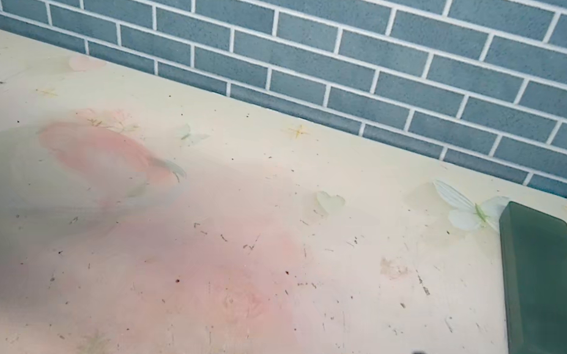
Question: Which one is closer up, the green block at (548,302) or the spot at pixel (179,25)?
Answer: green block at (548,302)

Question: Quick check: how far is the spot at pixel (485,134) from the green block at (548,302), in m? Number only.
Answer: 0.256

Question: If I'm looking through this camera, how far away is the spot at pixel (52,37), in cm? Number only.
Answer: 70.2

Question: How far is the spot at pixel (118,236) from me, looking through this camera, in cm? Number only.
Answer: 39.6

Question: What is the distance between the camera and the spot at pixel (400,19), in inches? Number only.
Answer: 20.2

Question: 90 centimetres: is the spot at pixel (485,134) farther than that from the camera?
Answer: No

